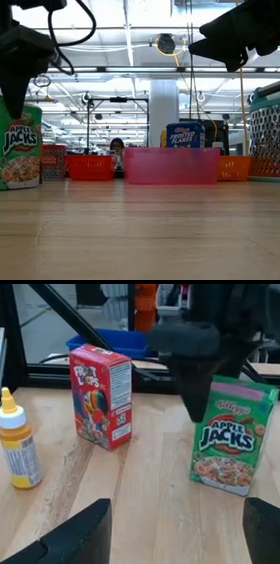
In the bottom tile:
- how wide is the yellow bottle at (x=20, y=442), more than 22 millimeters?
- Yep
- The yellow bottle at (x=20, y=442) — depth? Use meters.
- 0.357 meters
